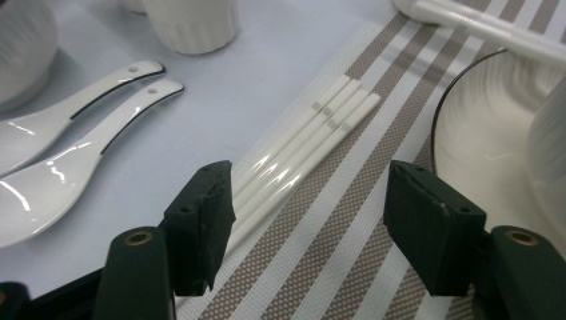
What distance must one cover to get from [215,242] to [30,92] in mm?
190

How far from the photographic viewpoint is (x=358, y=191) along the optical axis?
6.29 inches

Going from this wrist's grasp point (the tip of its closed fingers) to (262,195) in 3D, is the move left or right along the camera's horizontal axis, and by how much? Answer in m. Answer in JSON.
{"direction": "left", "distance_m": 0.020}

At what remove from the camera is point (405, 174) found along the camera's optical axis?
9.0 cm

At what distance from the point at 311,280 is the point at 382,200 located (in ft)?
0.186

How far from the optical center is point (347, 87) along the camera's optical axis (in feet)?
0.613

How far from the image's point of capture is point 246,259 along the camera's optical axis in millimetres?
144

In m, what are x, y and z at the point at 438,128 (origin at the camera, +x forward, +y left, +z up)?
(0.144, -0.078, 0.016)

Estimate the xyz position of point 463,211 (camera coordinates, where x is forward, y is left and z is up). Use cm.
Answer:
(6.9, -4.4, -1.2)

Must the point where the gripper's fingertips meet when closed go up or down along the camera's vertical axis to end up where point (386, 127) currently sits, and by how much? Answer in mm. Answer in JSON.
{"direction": "up", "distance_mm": 27}

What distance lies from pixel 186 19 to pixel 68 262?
153 millimetres

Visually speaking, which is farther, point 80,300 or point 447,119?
point 447,119

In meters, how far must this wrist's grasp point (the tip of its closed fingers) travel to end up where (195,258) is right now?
0.055

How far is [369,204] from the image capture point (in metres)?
0.156

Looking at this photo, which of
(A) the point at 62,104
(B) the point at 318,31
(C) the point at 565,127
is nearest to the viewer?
(C) the point at 565,127

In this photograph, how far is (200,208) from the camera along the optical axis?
2.80 inches

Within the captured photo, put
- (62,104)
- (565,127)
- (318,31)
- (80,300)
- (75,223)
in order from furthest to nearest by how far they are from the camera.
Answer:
1. (318,31)
2. (62,104)
3. (75,223)
4. (565,127)
5. (80,300)

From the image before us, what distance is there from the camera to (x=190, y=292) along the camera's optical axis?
0.237ft

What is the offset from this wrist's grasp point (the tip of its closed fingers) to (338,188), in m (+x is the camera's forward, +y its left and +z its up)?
(0.048, -0.022, -0.009)

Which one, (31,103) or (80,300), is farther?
(31,103)

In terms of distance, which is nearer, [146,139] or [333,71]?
[146,139]

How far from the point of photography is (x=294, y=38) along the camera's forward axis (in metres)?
0.220

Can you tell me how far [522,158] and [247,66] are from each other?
18.0 centimetres

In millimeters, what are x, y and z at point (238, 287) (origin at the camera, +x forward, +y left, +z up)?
(138, 21, -61)

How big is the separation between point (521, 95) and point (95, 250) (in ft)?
0.844

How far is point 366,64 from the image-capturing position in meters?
0.205

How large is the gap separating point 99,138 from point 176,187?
53 mm
